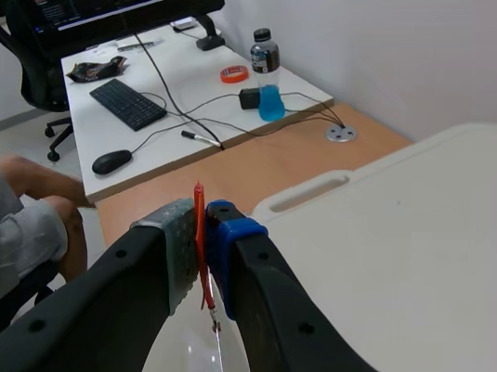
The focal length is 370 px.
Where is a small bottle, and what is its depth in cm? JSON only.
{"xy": [265, 50], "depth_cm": 82.7}
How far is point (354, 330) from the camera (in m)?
0.303
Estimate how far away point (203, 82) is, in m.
1.189
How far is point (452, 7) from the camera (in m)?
0.581
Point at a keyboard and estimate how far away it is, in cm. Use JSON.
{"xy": [131, 106], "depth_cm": 112.6}
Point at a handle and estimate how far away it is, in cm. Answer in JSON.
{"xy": [294, 196], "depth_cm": 43.3}
